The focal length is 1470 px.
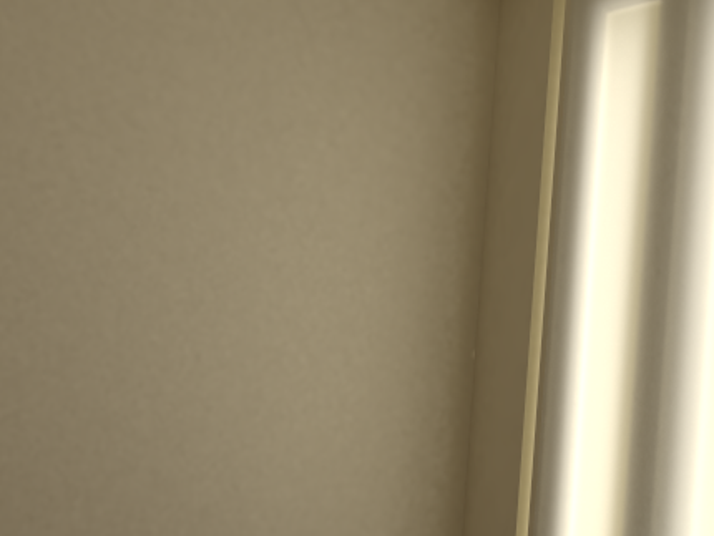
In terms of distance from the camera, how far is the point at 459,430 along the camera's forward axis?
4.96 m

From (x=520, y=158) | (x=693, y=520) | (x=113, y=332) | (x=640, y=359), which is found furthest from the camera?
(x=520, y=158)

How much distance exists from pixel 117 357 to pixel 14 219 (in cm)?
51

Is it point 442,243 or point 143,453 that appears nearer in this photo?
point 143,453

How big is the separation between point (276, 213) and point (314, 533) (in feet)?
3.42

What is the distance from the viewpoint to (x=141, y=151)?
4502 millimetres

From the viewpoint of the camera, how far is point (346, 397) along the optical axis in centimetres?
479

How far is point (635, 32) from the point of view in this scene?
13.9ft

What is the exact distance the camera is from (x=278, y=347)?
4.69 meters

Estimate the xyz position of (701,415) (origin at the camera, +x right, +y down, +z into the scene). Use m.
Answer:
(0.90, 0.39, 3.82)

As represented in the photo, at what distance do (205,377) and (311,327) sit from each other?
0.39m

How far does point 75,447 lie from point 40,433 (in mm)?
113

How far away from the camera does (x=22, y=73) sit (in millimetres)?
4352

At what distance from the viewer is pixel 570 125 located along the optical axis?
451 centimetres

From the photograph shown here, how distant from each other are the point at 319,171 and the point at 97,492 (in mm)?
1226

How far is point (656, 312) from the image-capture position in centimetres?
404

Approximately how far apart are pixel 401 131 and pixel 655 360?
4.22 ft

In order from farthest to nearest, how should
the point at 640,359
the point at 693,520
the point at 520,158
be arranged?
the point at 520,158 > the point at 640,359 > the point at 693,520

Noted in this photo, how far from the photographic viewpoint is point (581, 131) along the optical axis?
4.45m

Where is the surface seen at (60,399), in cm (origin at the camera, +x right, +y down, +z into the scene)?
(-88, 39, 440)

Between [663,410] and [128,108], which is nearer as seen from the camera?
[663,410]

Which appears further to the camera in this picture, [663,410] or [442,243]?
[442,243]

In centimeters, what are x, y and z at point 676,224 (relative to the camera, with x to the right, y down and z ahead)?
(87, -12, 399)
